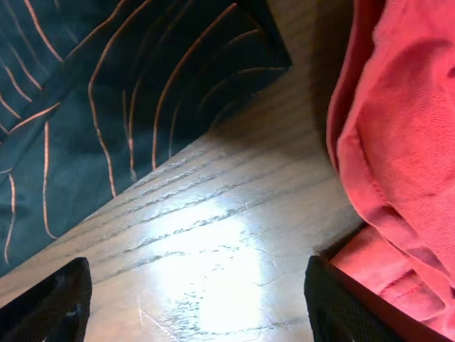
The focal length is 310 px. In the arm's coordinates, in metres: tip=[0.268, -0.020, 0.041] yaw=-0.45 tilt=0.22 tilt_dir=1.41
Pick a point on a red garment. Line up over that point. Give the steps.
Red garment: at (414, 124)
Going straight down, the gripper lands at: (204, 215)
Offset right in the picture ≈ 0.081 m
Offset up in the picture ≈ 0.047 m
Picture right, in the arm's axes = (cos(yaw), sin(yaw)) = (cos(-0.45), sin(-0.45)) = (0.900, -0.435)
Picture up, in the arm's axes = (-sin(yaw), cos(yaw)) = (0.435, 0.900)
Move = offset right × picture right + offset up × picture up = 0.081 × (0.900, -0.435) + 0.047 × (0.435, 0.900) = (0.093, 0.007) m
New position = tip + move = (0.268, -0.020) + (0.093, 0.007) = (0.361, -0.013) m
Length of the move = √(0.093² + 0.007²) = 0.093 m
Lined up before moving (within 0.02 m)? 0.093 ≥ 0.02, so no
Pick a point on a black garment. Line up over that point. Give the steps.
Black garment: at (57, 93)
Going straight down, the gripper lands at: (204, 215)
Offset right in the picture ≈ -0.062 m
Offset up in the picture ≈ 0.058 m
Picture right, in the arm's axes = (cos(yaw), sin(yaw)) = (cos(-0.45), sin(-0.45)) = (0.900, -0.435)
Picture up, in the arm's axes = (-sin(yaw), cos(yaw)) = (0.435, 0.900)
Move = offset right × picture right + offset up × picture up = -0.062 × (0.900, -0.435) + 0.058 × (0.435, 0.900) = (-0.031, 0.079) m
New position = tip + move = (0.268, -0.020) + (-0.031, 0.079) = (0.237, 0.059) m
Length of the move = √((-0.031)² + 0.079²) = 0.085 m
Lined up before moving (within 0.02 m)? 0.085 ≥ 0.02, so no
